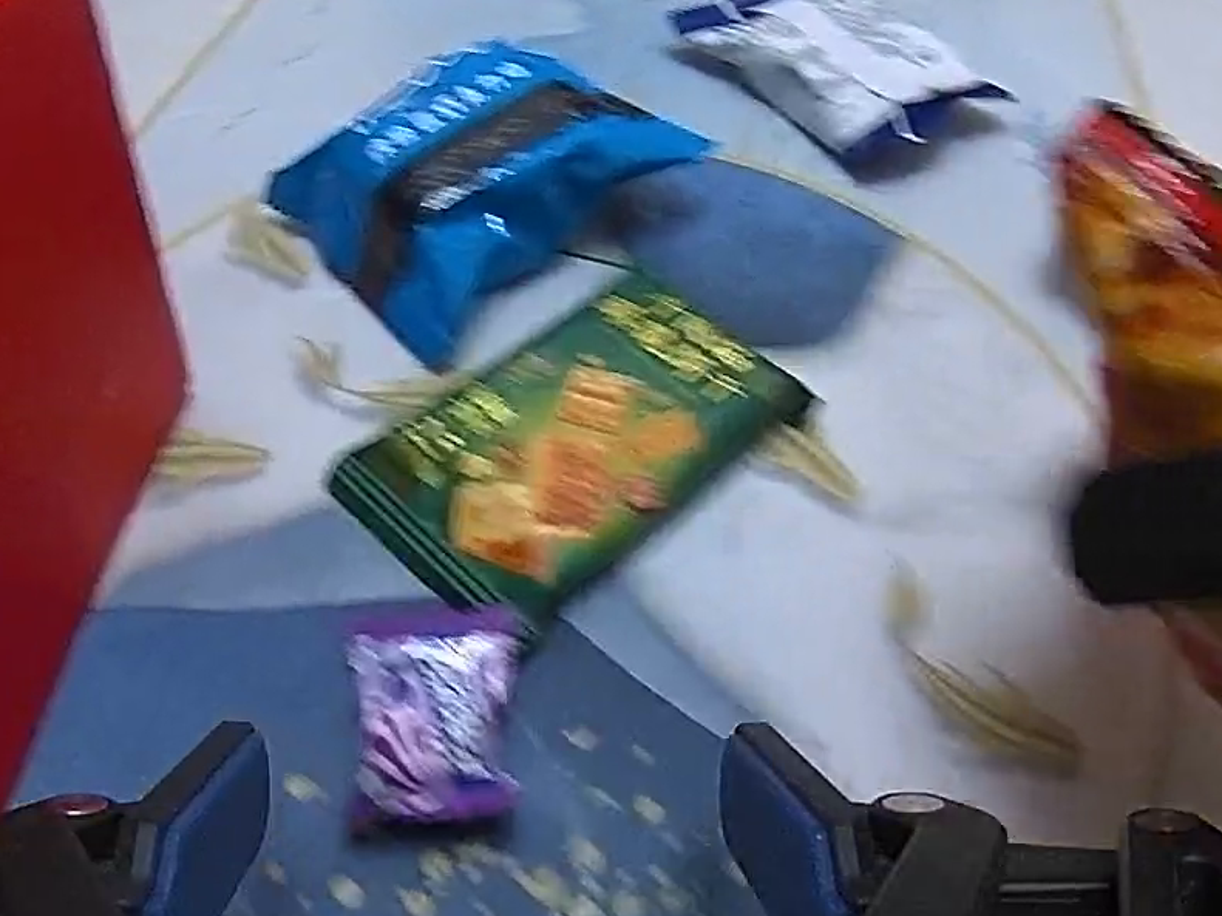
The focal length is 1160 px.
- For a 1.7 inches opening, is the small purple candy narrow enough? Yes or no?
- Yes
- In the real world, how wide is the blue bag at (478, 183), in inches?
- I'd say 2.1 inches.
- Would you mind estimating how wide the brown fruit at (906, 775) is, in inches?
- This photo doesn't show any brown fruit.
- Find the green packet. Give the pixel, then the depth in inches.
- (569, 454), 8.4 inches
